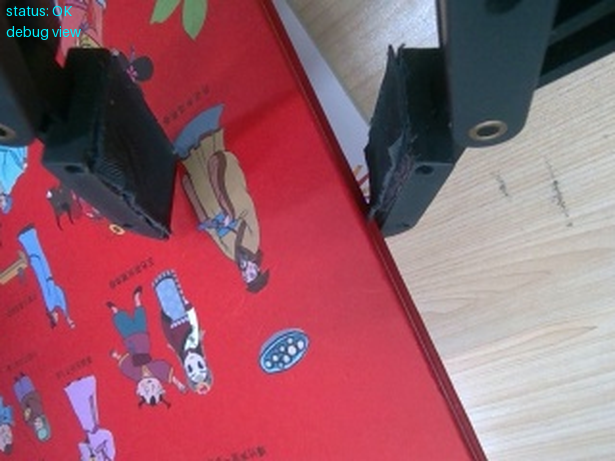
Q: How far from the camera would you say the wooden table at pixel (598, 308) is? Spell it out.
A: two hundred thirty-one millimetres
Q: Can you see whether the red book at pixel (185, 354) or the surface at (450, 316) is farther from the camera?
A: the surface at (450, 316)
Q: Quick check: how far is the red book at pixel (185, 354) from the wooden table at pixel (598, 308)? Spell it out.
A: two hundred thirty-four millimetres
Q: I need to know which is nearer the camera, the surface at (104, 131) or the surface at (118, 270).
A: the surface at (104, 131)
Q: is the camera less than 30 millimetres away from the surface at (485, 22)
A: nope
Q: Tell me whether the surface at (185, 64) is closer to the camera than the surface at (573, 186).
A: yep
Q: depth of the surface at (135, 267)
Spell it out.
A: one hundred five millimetres
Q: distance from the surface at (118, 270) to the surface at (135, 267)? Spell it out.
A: seven millimetres
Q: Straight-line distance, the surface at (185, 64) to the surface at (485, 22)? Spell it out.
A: seventy-one millimetres
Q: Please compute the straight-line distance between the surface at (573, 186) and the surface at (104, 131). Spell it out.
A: one hundred ninety-eight millimetres
